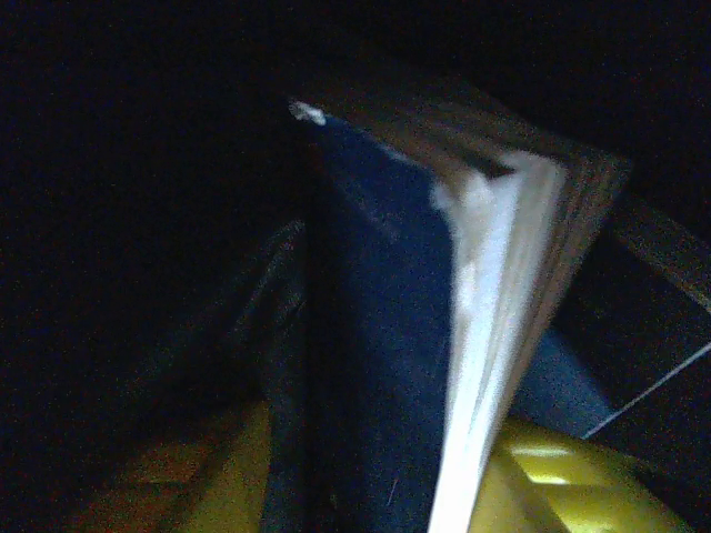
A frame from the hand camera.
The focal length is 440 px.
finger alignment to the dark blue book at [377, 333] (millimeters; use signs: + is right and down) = (+4, -15)
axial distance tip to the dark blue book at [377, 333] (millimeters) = 12
